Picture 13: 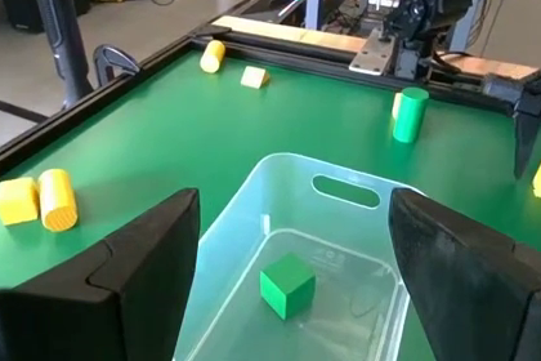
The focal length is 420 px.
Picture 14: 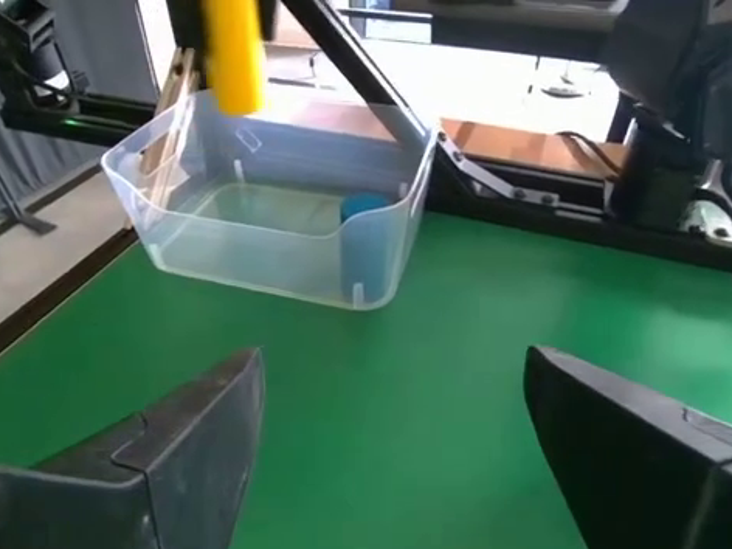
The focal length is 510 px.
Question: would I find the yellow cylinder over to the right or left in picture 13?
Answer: Left

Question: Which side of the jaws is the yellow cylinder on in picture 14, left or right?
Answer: Left

